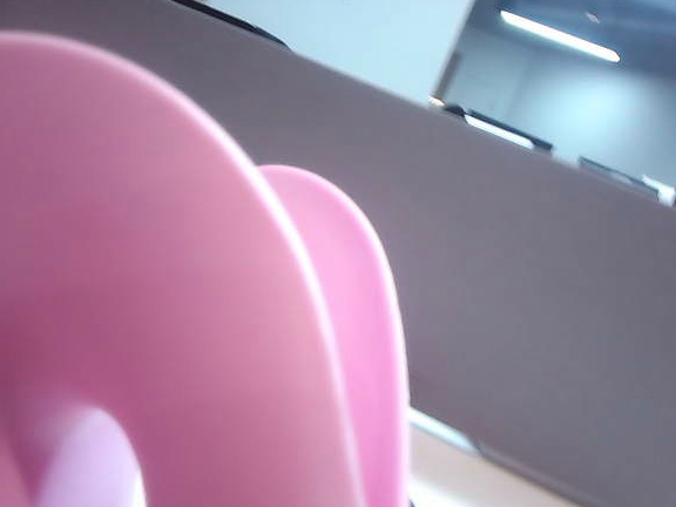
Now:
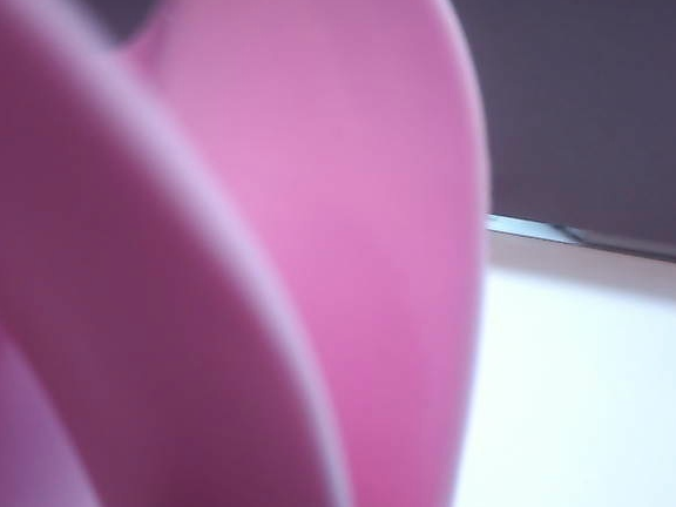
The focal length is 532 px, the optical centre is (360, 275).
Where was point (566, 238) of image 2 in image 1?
[471, 447]
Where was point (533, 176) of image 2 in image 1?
[454, 393]
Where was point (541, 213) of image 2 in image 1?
[454, 424]
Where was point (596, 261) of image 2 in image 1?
[492, 482]
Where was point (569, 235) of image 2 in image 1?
[475, 445]
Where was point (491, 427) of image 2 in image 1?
out of view
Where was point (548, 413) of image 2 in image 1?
out of view
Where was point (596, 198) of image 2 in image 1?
[503, 427]
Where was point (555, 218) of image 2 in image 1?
[465, 432]
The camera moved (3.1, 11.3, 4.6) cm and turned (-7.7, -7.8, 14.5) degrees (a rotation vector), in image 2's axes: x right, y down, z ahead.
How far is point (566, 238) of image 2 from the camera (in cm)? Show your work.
In image 1: (471, 447)
Lens distortion: small
Without the rotation = (471, 447) rotated by (7.7, 7.8, -14.5) degrees = (576, 335)
Disparity in y = 335 − 238 = 97 px
Pixels from centre = 335 − 275 = 60 px
Depth = (focal length × move down − pixels from centre × move ahead) ÷ disparity = (532 × 11.3 − 60 × 4.6) ÷ 97 = (6011.6 − 276) ÷ 97 = 5735.6 ÷ 97 = 59.1 cm
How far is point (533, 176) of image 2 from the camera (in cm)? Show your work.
In image 1: (454, 393)
Lens distortion: small
Without the rotation = (454, 393) rotated by (7.7, 7.8, -14.5) degrees = (546, 286)
Disparity in y = 286 − 176 = 110 px
Pixels from centre = 286 − 275 = 11 px
Depth = (focal length × move down − pixels from centre × move ahead) ÷ disparity = (532 × 11.3 − 11 × 4.6) ÷ 110 = (6011.6 − 50.6) ÷ 110 = 5961 ÷ 110 = 54.2 cm
